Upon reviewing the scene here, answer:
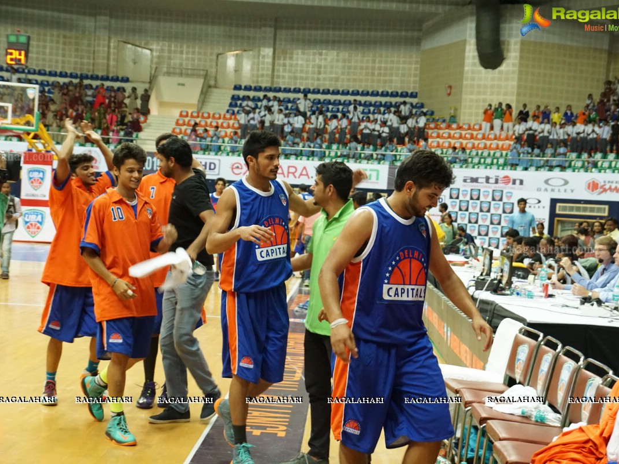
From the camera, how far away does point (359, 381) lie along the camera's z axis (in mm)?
3170

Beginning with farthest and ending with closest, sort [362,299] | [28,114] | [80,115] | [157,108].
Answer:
[157,108], [80,115], [28,114], [362,299]

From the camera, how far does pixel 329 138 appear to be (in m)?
23.4

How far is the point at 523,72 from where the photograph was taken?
25340 mm

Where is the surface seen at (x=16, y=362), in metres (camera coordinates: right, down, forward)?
(-2.76, 1.23, 6.34)

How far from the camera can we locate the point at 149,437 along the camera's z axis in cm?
468

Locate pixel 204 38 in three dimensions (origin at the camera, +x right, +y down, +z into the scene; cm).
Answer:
(-478, -881, 3063)

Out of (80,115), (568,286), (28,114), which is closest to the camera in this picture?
(568,286)

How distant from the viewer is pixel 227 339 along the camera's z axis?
415 centimetres

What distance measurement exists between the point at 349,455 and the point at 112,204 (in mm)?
2372

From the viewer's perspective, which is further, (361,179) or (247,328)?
(361,179)

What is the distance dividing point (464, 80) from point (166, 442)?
23.4m

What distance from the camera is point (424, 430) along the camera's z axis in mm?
3086

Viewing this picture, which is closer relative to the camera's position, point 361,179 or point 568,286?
point 361,179

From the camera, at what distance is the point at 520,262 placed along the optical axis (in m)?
11.1

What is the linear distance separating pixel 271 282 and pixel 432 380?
131cm

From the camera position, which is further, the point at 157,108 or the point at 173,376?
the point at 157,108

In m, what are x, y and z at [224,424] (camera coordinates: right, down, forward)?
(-0.60, 1.36, 4.74)

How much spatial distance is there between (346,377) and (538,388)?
68.6 inches

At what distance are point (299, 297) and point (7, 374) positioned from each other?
20.1 ft

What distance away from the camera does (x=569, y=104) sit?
26.0 m

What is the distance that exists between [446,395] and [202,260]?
7.70ft

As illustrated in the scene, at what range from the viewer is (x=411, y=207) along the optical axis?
3228 millimetres
